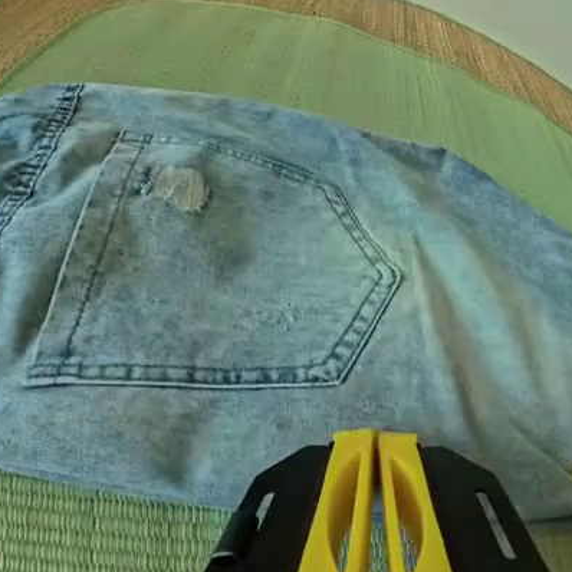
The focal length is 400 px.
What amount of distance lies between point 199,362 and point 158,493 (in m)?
0.069

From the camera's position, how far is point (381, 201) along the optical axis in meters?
0.318

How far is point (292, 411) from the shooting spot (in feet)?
0.646

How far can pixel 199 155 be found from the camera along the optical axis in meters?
0.288

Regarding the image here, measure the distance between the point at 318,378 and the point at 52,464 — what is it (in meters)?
0.141

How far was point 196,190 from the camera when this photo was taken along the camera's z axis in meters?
0.272

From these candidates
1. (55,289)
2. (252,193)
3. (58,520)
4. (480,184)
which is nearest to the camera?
(58,520)

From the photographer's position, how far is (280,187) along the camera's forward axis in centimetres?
30.1

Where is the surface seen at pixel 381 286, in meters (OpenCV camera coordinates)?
(0.062, -0.001, 0.268)

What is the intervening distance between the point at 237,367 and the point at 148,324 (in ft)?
0.177

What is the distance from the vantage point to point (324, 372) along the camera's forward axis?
21.6cm

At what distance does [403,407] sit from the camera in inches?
8.31

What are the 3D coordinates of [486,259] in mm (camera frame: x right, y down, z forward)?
(168, -32, 328)

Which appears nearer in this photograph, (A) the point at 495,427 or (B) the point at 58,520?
(B) the point at 58,520

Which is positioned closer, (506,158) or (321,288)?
(321,288)

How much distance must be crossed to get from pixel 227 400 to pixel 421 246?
7.49 inches

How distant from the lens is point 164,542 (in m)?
0.163

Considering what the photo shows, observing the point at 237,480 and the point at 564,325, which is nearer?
the point at 237,480

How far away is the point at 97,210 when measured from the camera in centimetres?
24.4

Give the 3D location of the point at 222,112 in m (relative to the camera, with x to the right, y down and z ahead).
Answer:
(-0.052, -0.136, 0.316)

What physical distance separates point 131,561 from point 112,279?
149 millimetres

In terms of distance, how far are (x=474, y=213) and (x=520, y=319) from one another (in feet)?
0.395

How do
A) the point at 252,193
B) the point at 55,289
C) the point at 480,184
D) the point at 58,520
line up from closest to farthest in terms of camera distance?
the point at 58,520 → the point at 55,289 → the point at 252,193 → the point at 480,184
